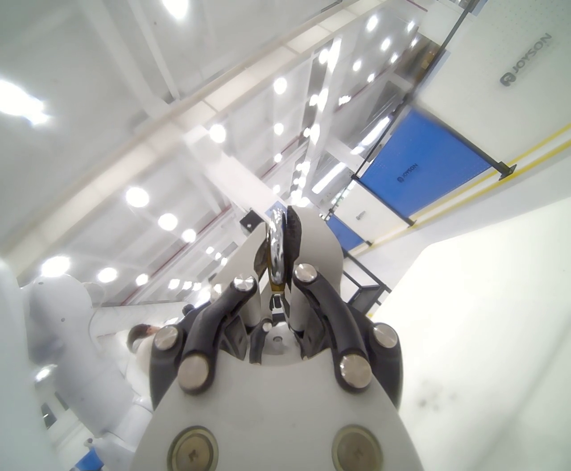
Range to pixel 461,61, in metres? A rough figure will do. About 1.52 m from the camera.
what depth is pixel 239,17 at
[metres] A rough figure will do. Depth: 2.43 m.
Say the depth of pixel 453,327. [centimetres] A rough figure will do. About 34 cm from the camera.
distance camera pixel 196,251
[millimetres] 5432 mm from the camera.
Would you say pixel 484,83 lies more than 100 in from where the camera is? no
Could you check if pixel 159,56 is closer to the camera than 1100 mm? no
